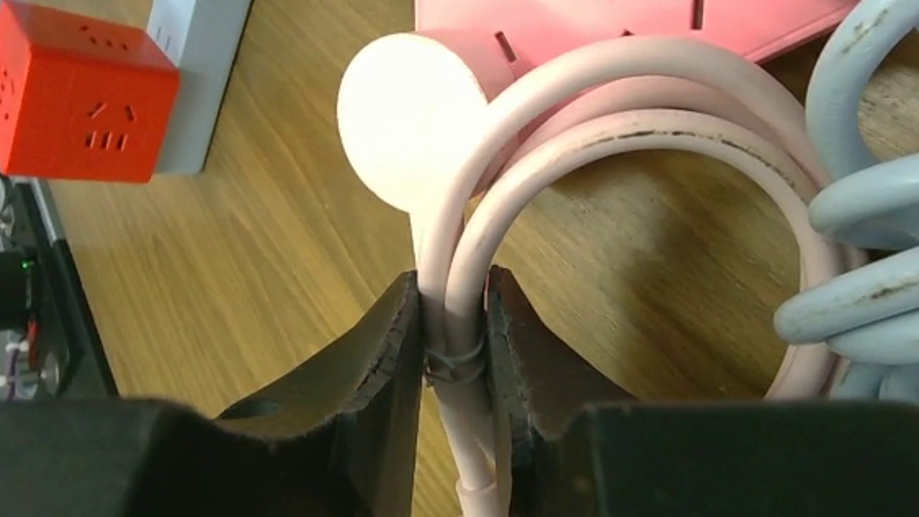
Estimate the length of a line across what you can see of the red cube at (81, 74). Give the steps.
Real size ≈ 7.4 cm
Edges: (61, 178), (92, 19)
Size in the image = √((92 - 61)² + (178 - 19)²) = 162 px
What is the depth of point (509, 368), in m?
0.09
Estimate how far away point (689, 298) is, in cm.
16.6
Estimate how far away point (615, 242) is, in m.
0.18
